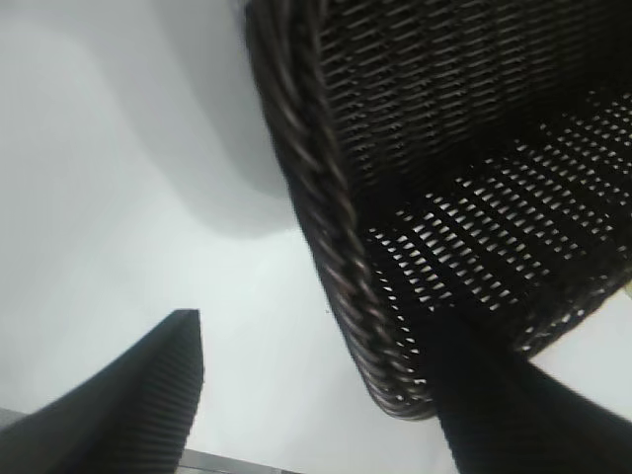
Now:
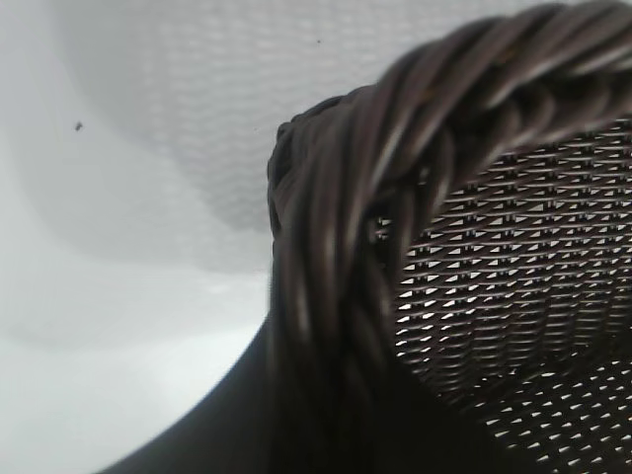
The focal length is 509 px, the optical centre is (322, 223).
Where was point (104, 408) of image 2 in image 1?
[73, 184]
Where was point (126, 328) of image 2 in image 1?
[123, 89]
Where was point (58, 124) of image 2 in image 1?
out of view
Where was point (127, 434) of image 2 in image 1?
[94, 225]
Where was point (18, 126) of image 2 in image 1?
out of view
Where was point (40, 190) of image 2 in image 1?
out of view
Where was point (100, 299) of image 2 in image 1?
[100, 39]
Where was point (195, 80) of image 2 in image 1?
out of view
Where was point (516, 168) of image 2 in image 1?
out of view
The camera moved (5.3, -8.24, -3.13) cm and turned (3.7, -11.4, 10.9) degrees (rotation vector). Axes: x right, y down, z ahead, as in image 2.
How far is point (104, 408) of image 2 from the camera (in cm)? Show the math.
Same point in image 1: (73, 184)
Lens distortion: small
Corrected for the turn = (73, 184) rotated by (-3.7, 11.4, -10.9) degrees = (189, 254)
Disparity in y = 254 - 408 = -154 px
Pixels from centre = 254 - 223 = 31 px
Depth = (focal length * move down - pixels from centre * move ahead) / disparity = (509 * (-8.24) - 31 * (-3.13)) / (-154) = (-4194.16 - (-97.03)) / (-154) = -4097.13 / (-154) = 26.6 cm
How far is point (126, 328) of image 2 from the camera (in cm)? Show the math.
Same point in image 1: (123, 89)
Lens distortion: small
Corrected for the turn = (123, 89) rotated by (-3.7, 11.4, -10.9) degrees = (217, 158)
Disparity in y = 158 - 328 = -170 px
Pixels from centre = 158 - 223 = -65 px
Depth = (focal length * move down - pixels from centre * move ahead) / disparity = (509 * (-8.24) - (-65) * (-3.13)) / (-170) = (-4194.16 - 203.45) / (-170) = -4397.61 / (-170) = 25.9 cm
